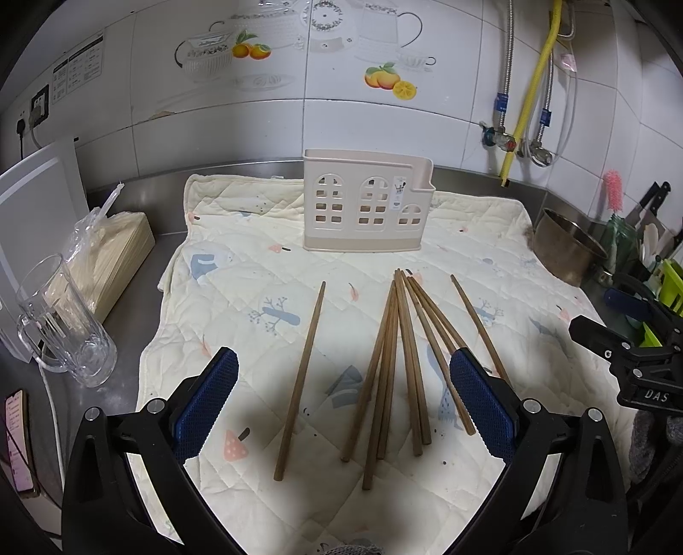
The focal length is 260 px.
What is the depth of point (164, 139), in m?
0.343
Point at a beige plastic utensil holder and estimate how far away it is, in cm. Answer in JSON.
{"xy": [365, 200], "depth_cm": 35.1}
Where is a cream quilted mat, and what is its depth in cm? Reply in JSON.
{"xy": [239, 273], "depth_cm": 33.7}
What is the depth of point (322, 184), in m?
0.334
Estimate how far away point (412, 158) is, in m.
0.378
